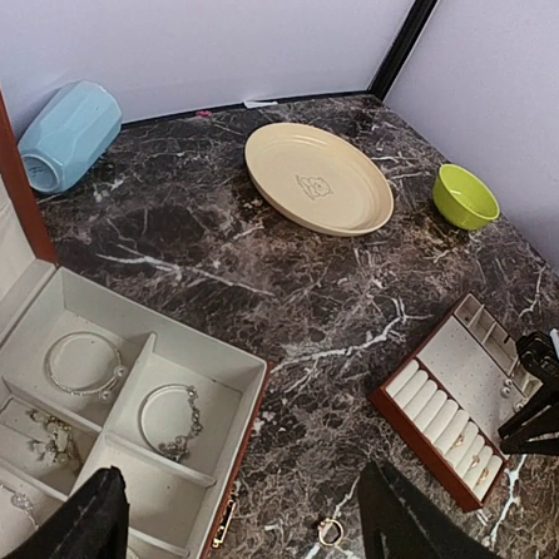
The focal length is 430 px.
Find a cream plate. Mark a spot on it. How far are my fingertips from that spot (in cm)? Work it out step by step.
Where the fingertips would meet: pixel (245, 487), depth ≈ 9.2 cm
Cream plate: pixel (311, 173), depth ≈ 54.5 cm
Ahead = object depth − fingertip depth = 54.5 − 9.2 = 45.3 cm
Right of the fingertips ≈ 9.6 cm
Down from the fingertips ≈ -16.6 cm
Straight-line distance = √(ahead² + right² + down²) = √(45.3² + 9.6² + (-16.6)²) = 49.2 cm
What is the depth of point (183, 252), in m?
0.414
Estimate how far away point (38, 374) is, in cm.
29.3
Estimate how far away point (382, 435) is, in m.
0.346
